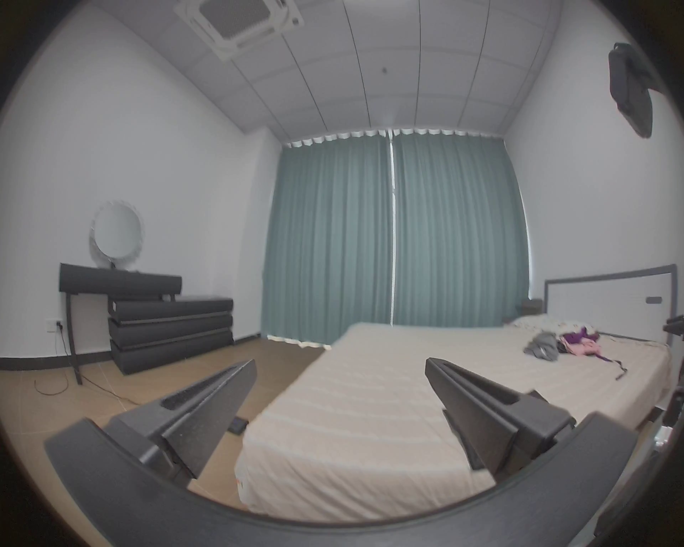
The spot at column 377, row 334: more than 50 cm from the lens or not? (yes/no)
Yes
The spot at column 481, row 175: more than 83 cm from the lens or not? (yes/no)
Yes
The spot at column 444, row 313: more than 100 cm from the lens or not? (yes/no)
Yes
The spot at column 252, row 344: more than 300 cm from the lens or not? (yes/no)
No
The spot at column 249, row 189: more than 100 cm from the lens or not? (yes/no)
Yes
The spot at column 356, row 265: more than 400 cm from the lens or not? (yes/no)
No
